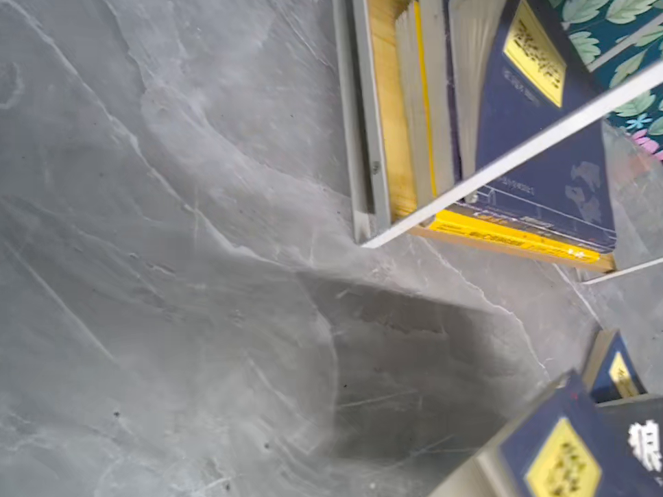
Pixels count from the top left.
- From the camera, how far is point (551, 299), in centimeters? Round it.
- roughly 41 centimeters
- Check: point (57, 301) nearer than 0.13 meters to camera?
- nope
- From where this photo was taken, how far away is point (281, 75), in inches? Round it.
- roughly 12 inches
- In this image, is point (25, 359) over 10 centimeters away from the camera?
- yep
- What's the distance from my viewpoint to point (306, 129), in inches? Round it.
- roughly 12 inches
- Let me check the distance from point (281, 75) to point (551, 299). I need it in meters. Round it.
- roughly 0.30 meters
